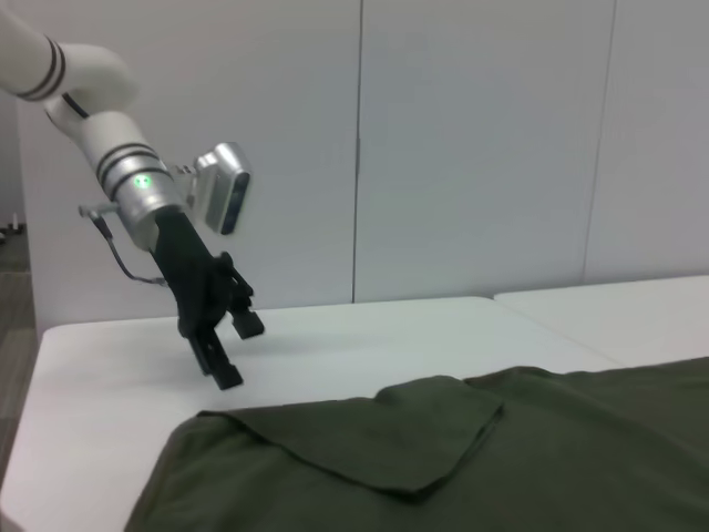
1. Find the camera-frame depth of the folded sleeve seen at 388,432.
21.2 in
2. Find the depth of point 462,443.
20.7 in
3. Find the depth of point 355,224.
35.4 in
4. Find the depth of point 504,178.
37.9 in
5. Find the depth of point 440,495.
18.0 in
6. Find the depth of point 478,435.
21.4 in
